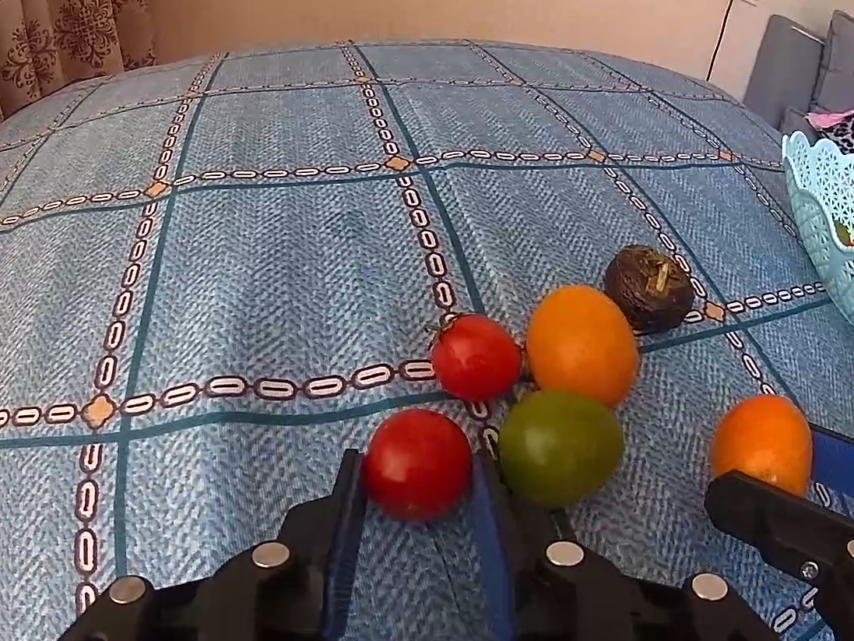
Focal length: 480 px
(1) open gripper how much for the small red tomato at (416, 466)?
a: 9.2 centimetres b: 2.6 centimetres c: 6.1 centimetres d: 4.0 centimetres
Solution: b
(2) Is it the small red tomato at (416, 466) or the brown wrinkled ball at (645, 283) that's farther from the camera?
a: the small red tomato b: the brown wrinkled ball
Solution: b
